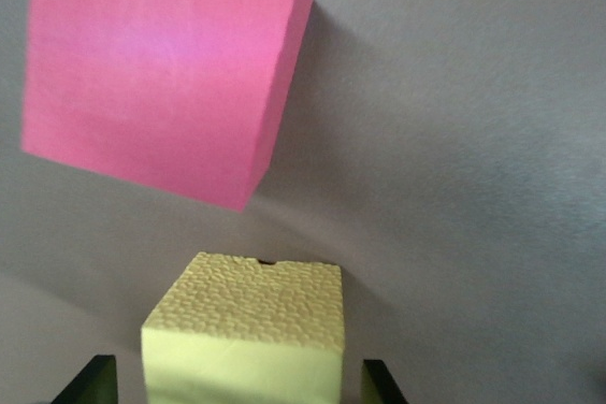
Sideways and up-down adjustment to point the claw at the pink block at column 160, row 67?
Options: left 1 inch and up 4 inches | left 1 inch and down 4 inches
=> left 1 inch and up 4 inches
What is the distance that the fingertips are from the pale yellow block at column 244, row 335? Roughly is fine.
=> 2 inches
